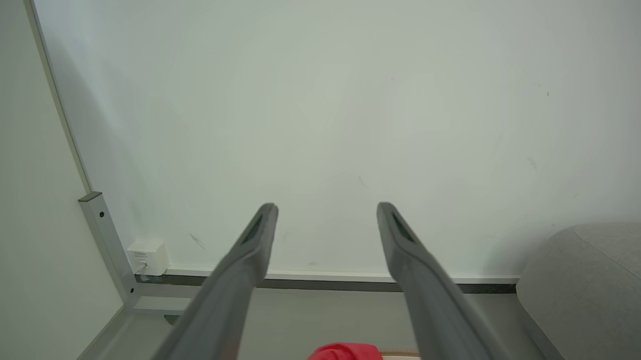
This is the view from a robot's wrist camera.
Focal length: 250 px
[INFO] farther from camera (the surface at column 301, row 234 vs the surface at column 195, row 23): the surface at column 301, row 234
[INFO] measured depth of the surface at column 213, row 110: 57 cm
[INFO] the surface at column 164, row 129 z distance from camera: 59 cm
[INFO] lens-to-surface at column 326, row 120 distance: 57 cm
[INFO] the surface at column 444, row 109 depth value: 55 cm
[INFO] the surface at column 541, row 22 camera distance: 48 cm
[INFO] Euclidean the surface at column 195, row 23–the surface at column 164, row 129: 25 cm
